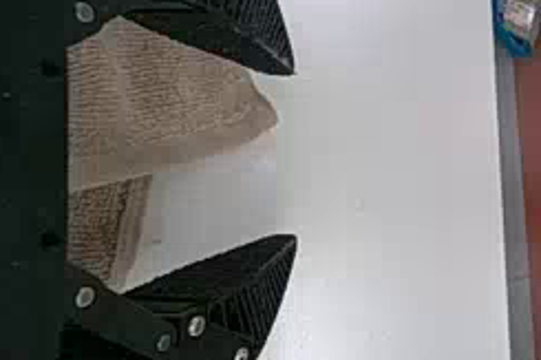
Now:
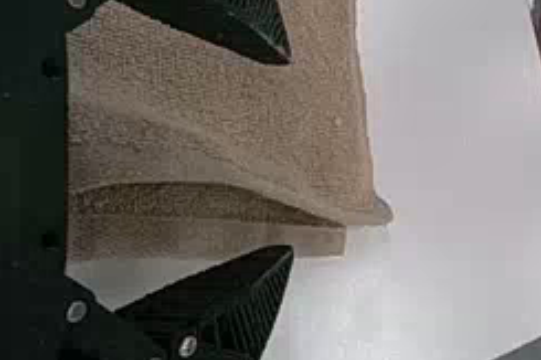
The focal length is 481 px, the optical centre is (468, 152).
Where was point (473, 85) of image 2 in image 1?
[392, 127]
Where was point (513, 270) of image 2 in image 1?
out of view
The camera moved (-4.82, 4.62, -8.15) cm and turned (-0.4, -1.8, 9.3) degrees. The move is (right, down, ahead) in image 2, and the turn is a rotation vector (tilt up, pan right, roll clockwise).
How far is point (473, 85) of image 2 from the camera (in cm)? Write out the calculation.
Same point in image 1: (392, 127)
Lens distortion: small
Without the rotation = (392, 127) rotated by (0.4, 1.8, -9.3) degrees = (404, 135)
Shift in x = 404 - 473 = -69 px
Pixels from centre = 404 - 468 = -64 px
Depth = (focal length * move right - pixels from centre * move ahead) / shift = (481 * (-4.82) - (-64) * (-8.15)) / (-69) = (-2318.42 - 521.6) / (-69) = -2840.02 / (-69) = 41.2 cm
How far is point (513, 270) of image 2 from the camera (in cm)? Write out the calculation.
Same point in image 1: out of view, so can't triangulate
Depth ≈ 37.8 cm
